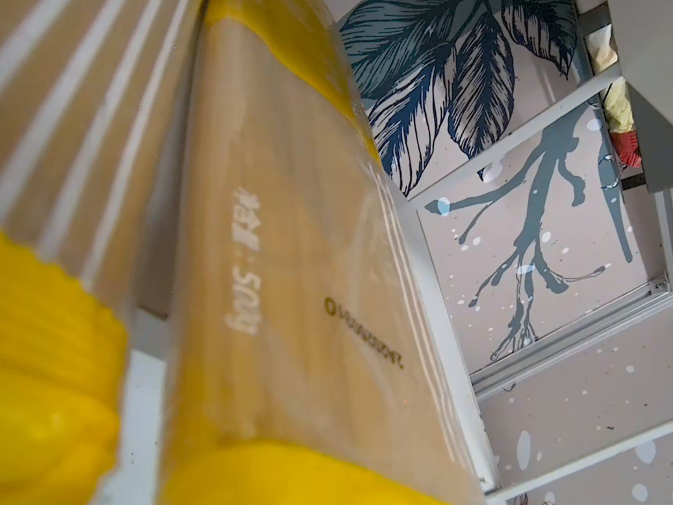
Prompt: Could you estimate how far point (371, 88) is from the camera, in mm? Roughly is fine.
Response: 487 mm.

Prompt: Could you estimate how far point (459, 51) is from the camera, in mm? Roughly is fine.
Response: 467 mm.

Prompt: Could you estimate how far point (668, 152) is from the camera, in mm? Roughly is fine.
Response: 352 mm.

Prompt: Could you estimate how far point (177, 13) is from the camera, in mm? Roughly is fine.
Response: 110 mm.

